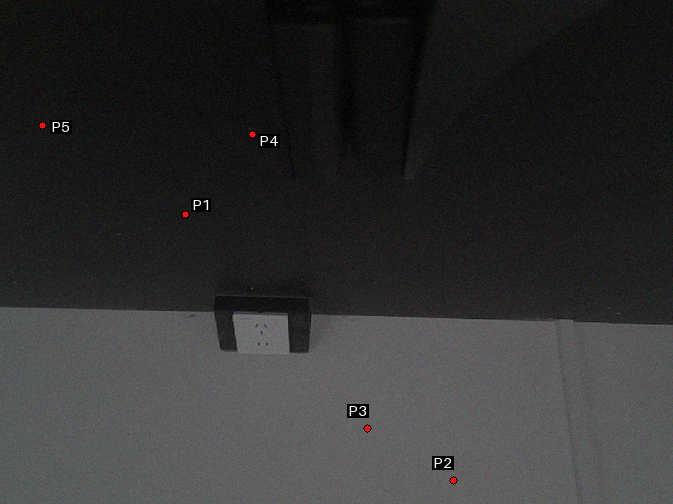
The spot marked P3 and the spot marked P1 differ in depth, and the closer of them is the spot marked P1.
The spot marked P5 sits 42.3cm from the camera.
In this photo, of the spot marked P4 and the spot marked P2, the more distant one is the spot marked P2.
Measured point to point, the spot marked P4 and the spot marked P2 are 62.0cm apart.
